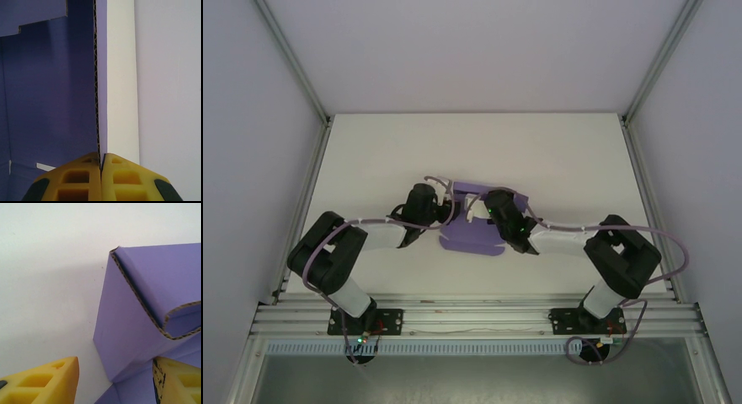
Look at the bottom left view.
<question>Sideways distance, fingertips to the box at <182, 274>?</question>
<answer>2.8 centimeters right</answer>
